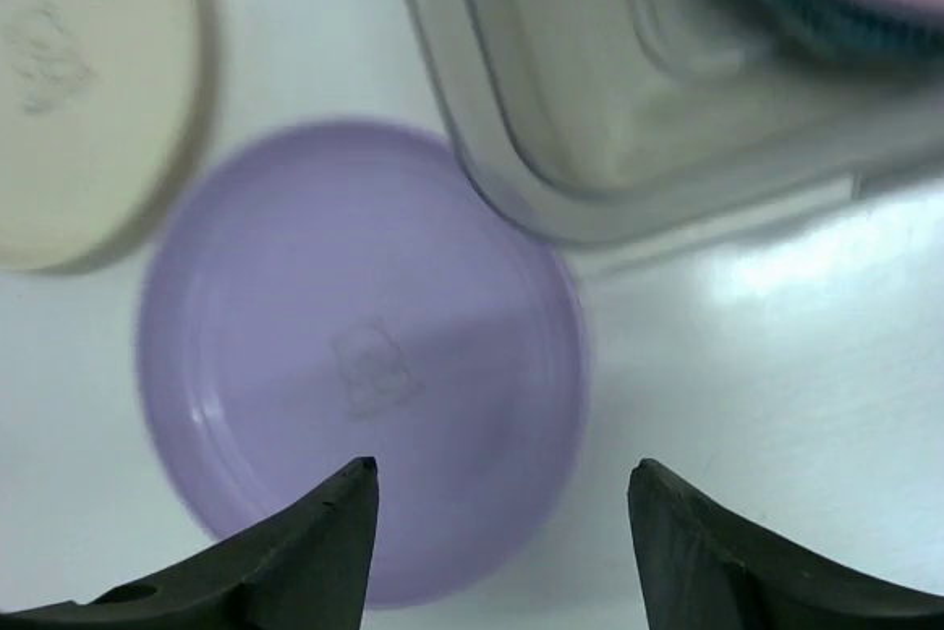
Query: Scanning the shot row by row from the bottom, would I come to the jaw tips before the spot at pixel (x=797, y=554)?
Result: no
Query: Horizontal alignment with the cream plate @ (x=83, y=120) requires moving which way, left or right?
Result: left
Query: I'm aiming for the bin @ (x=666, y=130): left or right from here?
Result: right
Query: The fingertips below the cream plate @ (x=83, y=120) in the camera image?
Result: yes
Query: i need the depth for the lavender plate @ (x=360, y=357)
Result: 27.7 cm
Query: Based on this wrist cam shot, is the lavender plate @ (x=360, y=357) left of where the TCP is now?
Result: yes
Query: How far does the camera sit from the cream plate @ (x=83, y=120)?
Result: 29.5 cm
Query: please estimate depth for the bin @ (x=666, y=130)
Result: 24.0 cm
